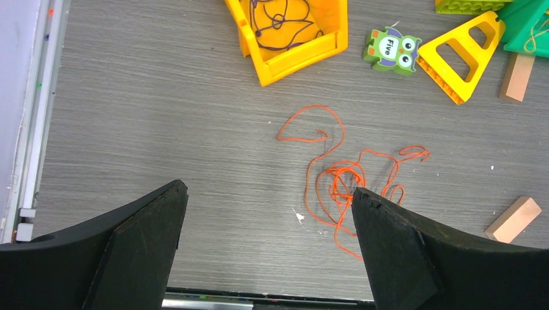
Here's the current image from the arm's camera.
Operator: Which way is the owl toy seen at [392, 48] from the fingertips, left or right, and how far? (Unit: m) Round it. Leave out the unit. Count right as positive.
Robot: 0.16
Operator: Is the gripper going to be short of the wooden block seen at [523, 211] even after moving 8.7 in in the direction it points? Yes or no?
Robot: No.
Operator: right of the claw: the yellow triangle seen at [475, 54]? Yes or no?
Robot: Yes.
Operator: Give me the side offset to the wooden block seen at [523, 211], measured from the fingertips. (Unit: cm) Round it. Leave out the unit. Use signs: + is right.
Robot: 34
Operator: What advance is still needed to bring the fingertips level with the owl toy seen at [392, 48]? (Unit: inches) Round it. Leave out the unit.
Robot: 10
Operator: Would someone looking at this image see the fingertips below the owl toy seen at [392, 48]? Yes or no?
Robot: Yes.
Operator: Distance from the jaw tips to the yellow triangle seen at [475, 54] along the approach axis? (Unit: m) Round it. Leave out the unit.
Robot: 0.26
